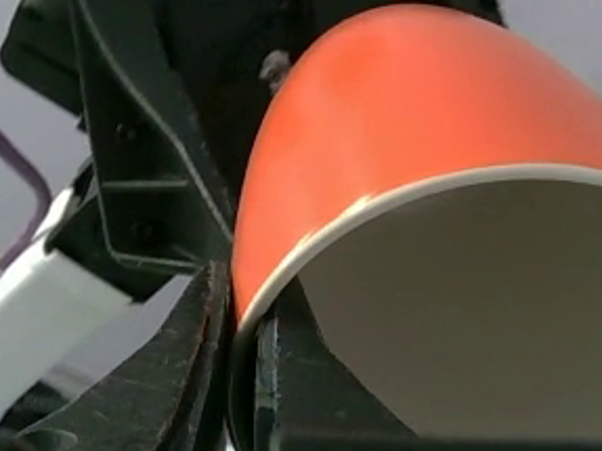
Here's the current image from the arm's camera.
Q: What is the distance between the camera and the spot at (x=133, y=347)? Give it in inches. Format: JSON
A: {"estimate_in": 34.9}
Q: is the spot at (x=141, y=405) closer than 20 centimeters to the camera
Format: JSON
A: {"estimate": true}
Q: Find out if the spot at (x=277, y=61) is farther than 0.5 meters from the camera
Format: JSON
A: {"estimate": false}
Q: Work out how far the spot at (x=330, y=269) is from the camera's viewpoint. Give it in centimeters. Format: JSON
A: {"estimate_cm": 17.9}
